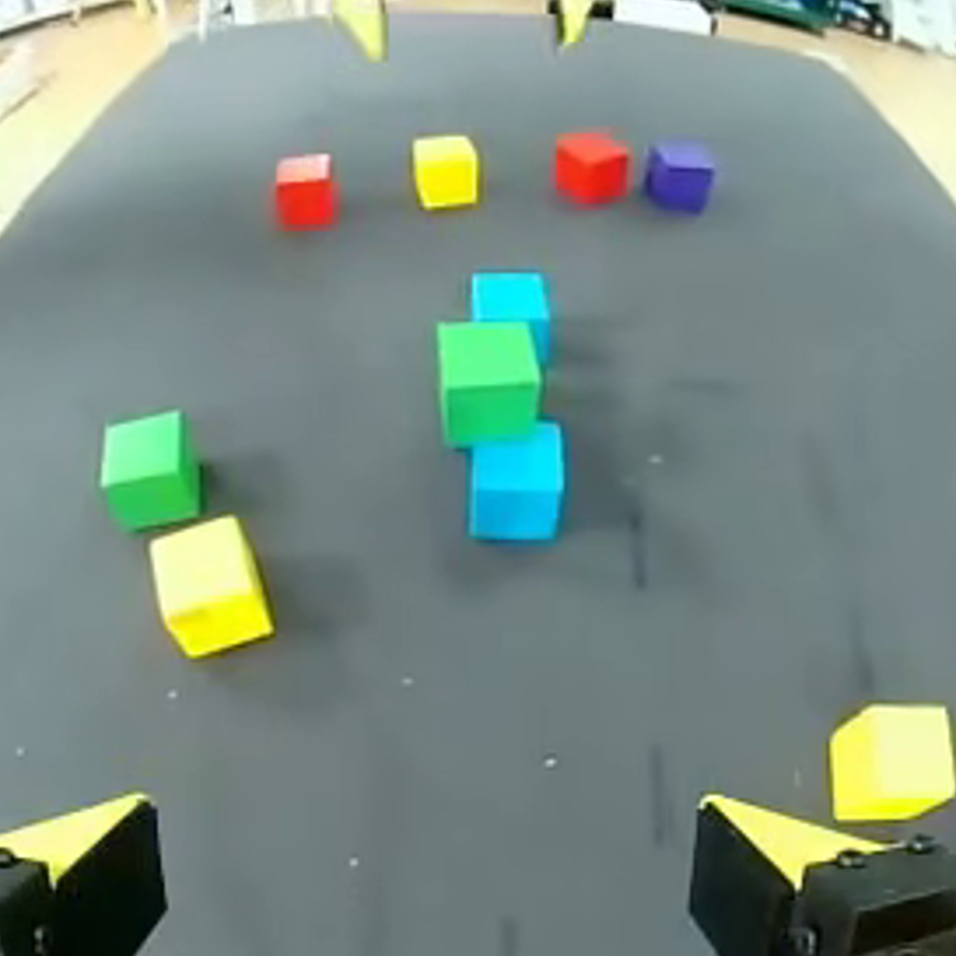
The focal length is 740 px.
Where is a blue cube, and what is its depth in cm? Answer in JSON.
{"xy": [513, 470], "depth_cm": 24.2}
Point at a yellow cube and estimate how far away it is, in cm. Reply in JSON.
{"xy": [201, 565], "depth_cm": 22.3}
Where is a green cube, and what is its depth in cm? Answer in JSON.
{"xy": [488, 362], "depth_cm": 22.9}
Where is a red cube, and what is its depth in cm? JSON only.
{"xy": [590, 162], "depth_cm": 36.0}
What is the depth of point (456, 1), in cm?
282.7
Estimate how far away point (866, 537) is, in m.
0.264
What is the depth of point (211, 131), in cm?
45.2
